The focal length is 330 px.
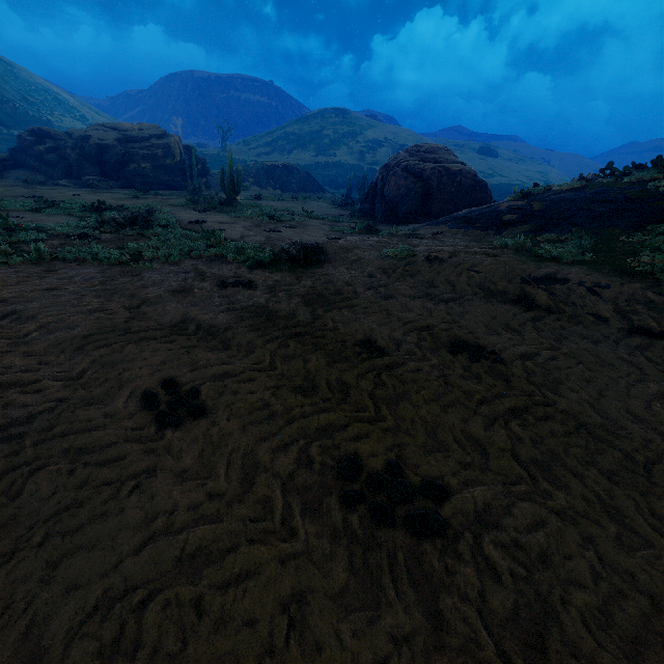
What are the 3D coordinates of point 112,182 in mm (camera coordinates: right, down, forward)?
(-16152, -11035, 24438)

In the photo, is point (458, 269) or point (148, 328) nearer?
point (148, 328)

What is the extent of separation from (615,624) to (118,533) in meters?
2.92

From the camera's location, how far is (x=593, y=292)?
19.1 ft

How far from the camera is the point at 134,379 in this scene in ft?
11.5

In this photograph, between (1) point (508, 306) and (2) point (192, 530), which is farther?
(1) point (508, 306)

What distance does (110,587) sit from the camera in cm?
179

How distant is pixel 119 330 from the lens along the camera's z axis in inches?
176

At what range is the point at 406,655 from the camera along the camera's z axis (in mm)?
1637

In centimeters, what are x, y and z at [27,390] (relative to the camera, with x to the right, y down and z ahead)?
(-292, 56, 318)

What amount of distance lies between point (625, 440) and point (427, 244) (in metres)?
7.72

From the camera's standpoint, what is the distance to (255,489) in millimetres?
2393

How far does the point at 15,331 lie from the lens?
4.21 meters

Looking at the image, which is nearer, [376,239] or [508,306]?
[508,306]

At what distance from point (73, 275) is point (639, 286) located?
10.4 m

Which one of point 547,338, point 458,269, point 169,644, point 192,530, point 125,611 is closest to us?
point 169,644

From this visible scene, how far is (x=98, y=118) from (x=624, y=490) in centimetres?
9889

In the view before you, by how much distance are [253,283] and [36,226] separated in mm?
8137

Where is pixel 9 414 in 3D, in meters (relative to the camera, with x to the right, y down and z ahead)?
(-2.78, 0.71, 2.87)

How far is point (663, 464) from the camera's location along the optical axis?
2.93 meters

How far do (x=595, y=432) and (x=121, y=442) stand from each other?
4.33m

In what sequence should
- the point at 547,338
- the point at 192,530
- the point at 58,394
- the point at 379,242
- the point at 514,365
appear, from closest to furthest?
the point at 192,530
the point at 58,394
the point at 514,365
the point at 547,338
the point at 379,242

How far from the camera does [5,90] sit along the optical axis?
49875 millimetres
